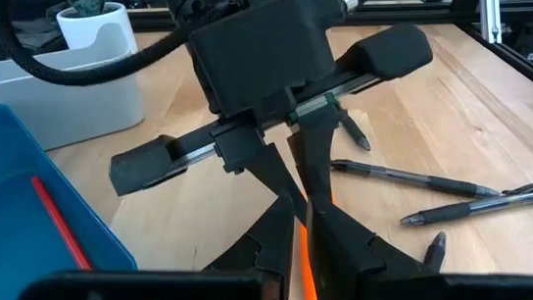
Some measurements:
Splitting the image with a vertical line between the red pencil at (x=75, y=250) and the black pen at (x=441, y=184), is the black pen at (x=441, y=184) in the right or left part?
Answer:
right
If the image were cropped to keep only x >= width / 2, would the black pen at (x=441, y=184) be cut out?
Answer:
no
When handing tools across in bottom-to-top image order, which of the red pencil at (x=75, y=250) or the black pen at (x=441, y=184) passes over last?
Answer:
the black pen
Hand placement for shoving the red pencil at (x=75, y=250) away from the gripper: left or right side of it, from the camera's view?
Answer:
right
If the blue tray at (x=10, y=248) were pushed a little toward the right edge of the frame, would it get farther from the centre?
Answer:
no
